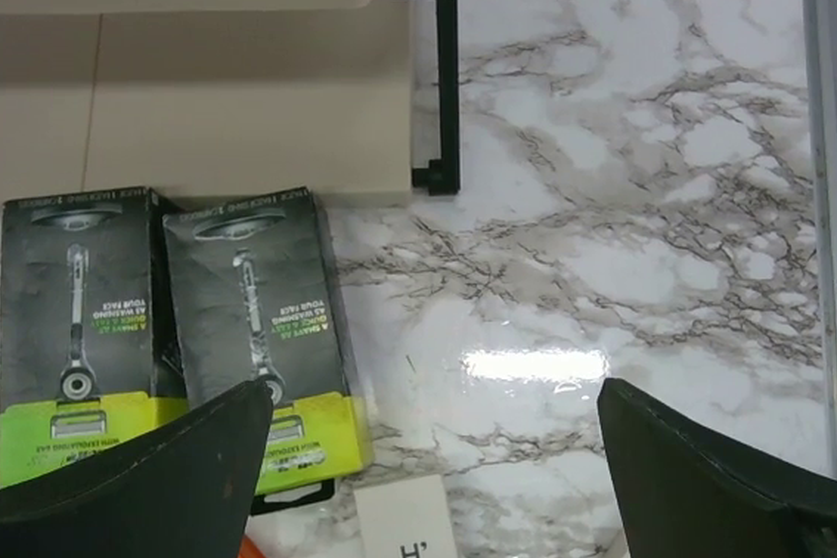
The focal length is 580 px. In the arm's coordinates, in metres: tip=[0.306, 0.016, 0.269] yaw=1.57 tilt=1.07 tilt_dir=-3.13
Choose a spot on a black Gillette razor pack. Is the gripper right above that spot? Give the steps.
Black Gillette razor pack: pixel (89, 352)
Going straight down, the gripper lands at: (452, 420)
Error right in the image ~ -0.223 m
Error up in the image ~ 0.042 m
Image right, in the arm's axes = (cos(yaw), sin(yaw)) = (cos(1.57), sin(1.57)) = (0.001, 1.000)
Image up, in the arm's axes = (-sin(yaw), cos(yaw)) = (-1.000, 0.001)
Move = error right * image right + error up * image up = -0.223 * (0.001, 1.000) + 0.042 * (-1.000, 0.001) = (-0.042, -0.223) m
Goal = tip + move = (0.306, 0.016) + (-0.042, -0.223) = (0.264, -0.207) m
Length of the move = sqrt((-0.042)**2 + (-0.223)**2) = 0.227 m
Lined up (within 0.02 m)? 0.227 >= 0.02, so no
